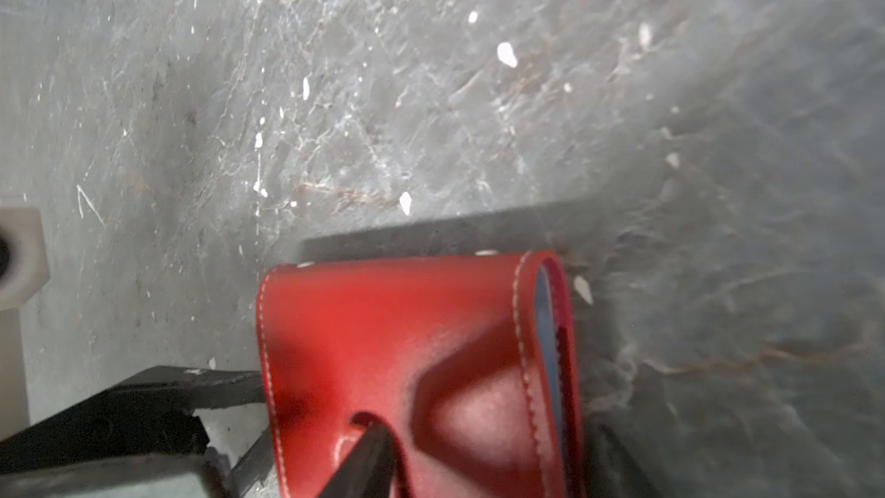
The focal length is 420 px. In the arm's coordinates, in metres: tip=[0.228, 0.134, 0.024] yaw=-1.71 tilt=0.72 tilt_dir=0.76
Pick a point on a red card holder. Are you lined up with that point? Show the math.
Red card holder: pixel (423, 343)
Where the gripper would land, going straight down: (486, 444)
Offset right in the image ≈ -0.012 m
Offset up in the image ≈ 0.022 m
Image right, in the arm's axes = (cos(yaw), sin(yaw)) = (cos(-1.71), sin(-1.71)) = (-0.139, -0.990)
Image up, in the arm's axes = (-sin(yaw), cos(yaw)) = (0.990, -0.139)
Move = offset right * image right + offset up * image up = -0.012 * (-0.139, -0.990) + 0.022 * (0.990, -0.139) = (0.023, 0.009) m
Goal = tip + move = (0.228, 0.134) + (0.023, 0.009) = (0.251, 0.143) m
Length of the move = sqrt(0.023^2 + 0.009^2) = 0.025 m
Lined up (within 0.02 m)? 0.025 >= 0.02, so no
